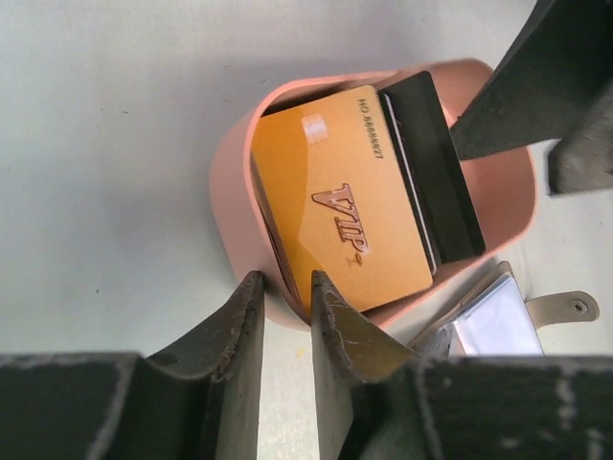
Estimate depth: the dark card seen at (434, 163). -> I'd say 18.2 cm.
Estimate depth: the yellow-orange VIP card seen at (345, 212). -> I'd say 16.6 cm.
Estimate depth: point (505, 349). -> I'd say 25.6 cm.
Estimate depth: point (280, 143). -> I'd say 15.8 cm.
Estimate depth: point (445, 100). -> I'd say 24.9 cm.
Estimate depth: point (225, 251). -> I'd say 17.6 cm.
